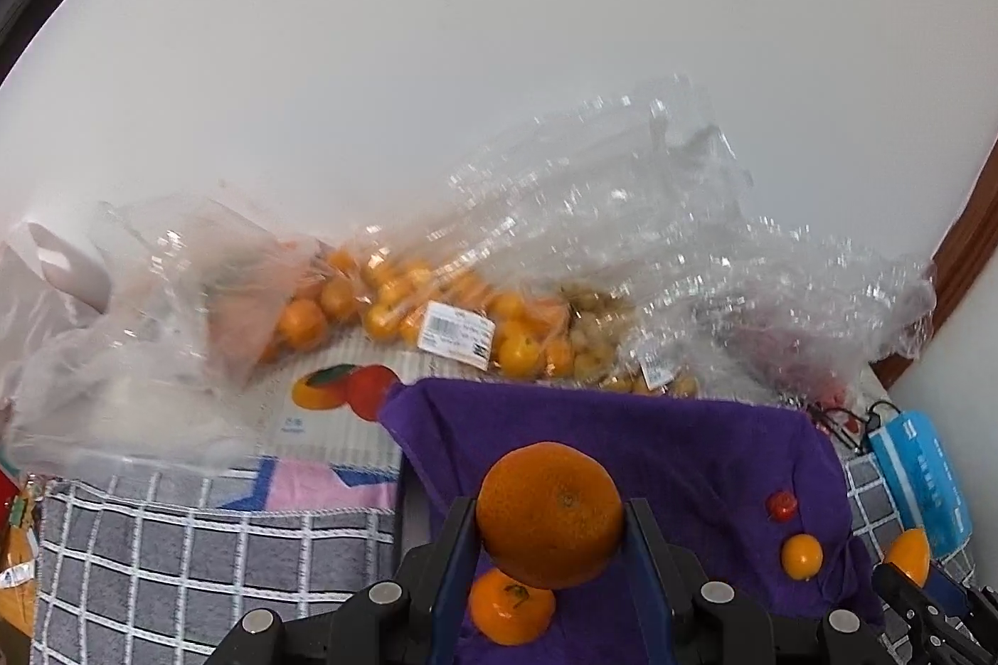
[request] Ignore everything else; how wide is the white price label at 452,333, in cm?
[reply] Probably around 3.6 cm.
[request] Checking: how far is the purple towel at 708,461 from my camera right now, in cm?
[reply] About 31.2 cm.
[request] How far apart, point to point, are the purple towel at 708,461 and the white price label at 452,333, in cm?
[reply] The distance is about 21.3 cm.
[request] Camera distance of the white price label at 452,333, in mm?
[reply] 310 mm or so.
